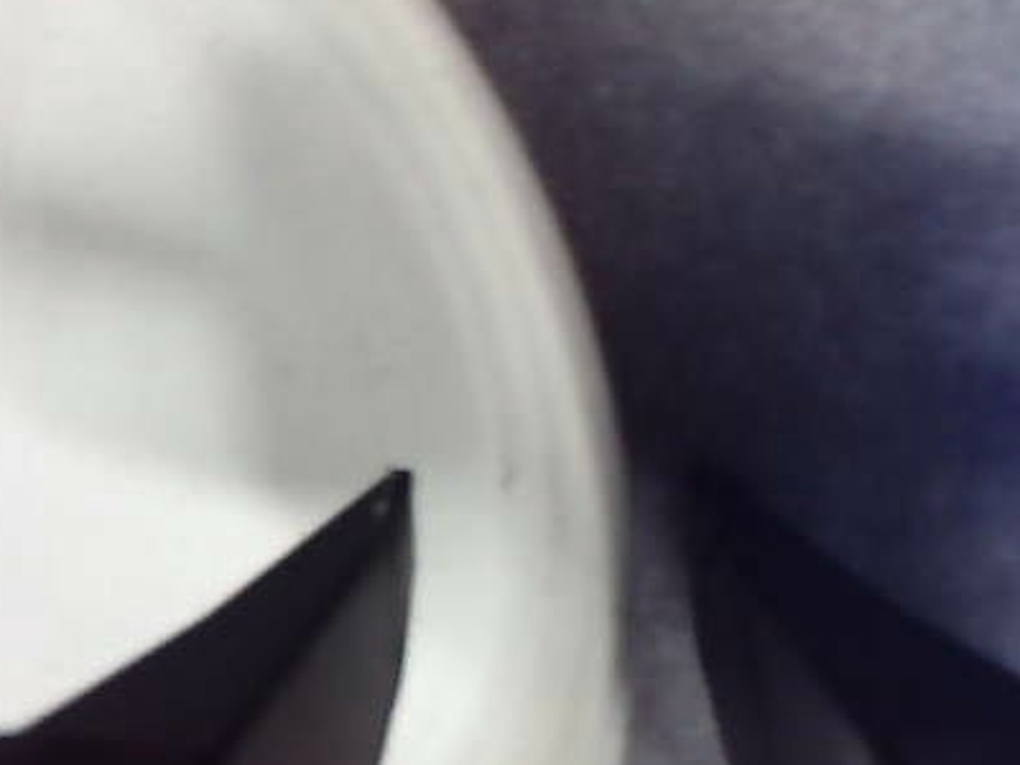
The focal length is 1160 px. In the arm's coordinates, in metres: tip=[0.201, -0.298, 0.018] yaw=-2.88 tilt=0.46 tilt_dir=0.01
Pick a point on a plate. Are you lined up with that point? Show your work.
Plate: pixel (52, 243)
Going straight down, the gripper lands at: (564, 494)
Error right in the picture: about -0.070 m
Error up in the picture: about 0.026 m
Picture right, in the arm's axes = (cos(yaw), sin(yaw)) = (cos(-2.88), sin(-2.88)) = (-0.966, -0.259)
Picture up, in the arm's axes = (-sin(yaw), cos(yaw)) = (0.259, -0.966)
Move = error right * picture right + error up * picture up = -0.070 * (-0.966, -0.259) + 0.026 * (0.259, -0.966) = (0.074, -0.007) m
Target = tip + move = (0.201, -0.298) + (0.074, -0.007) = (0.275, -0.305) m
Length of the move = sqrt(0.074^2 + (-0.007)^2) = 0.074 m
Lined up (within 0.02 m)? 0.074 >= 0.02, so no
